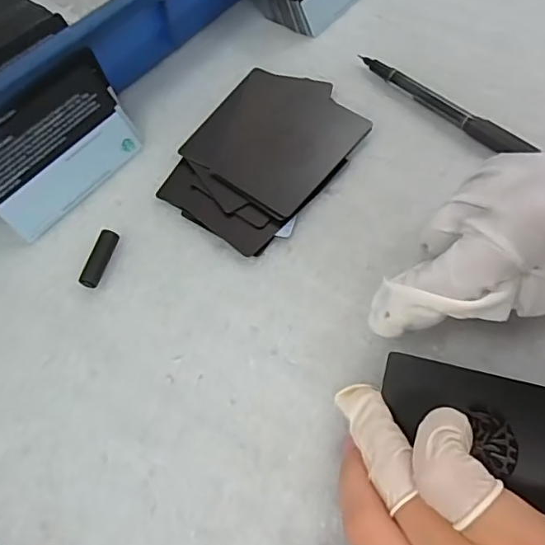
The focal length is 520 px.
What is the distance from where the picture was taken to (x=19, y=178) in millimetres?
280

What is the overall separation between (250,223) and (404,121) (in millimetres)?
119

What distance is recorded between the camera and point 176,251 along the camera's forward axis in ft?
0.927

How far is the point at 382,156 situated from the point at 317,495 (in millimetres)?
185

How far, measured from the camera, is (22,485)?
0.769 ft

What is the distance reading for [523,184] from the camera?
21.0 cm

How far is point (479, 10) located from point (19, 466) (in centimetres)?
39.0

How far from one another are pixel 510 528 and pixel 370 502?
46 mm

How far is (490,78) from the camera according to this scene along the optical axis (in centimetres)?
32.5

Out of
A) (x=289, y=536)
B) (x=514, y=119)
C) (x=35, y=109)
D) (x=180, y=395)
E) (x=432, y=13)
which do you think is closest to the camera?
(x=289, y=536)

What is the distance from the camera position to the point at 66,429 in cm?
24.2

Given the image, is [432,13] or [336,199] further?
[432,13]

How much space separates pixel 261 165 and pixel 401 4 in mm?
186

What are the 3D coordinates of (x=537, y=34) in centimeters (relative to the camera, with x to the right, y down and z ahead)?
(18.2, -16.4, 34.1)

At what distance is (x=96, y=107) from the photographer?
29.6 cm

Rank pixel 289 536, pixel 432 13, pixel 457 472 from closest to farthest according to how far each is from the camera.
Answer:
pixel 457 472 < pixel 289 536 < pixel 432 13

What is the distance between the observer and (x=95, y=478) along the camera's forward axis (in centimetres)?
23.3

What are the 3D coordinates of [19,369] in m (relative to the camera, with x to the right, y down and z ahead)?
(-0.119, 0.045, 0.257)

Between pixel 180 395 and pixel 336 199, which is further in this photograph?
pixel 336 199

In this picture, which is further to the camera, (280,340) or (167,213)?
(167,213)

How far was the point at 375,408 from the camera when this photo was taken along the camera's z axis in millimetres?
219

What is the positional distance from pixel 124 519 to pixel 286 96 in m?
0.241

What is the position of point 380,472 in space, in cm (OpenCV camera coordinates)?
(3.9, 7.1, 19.4)
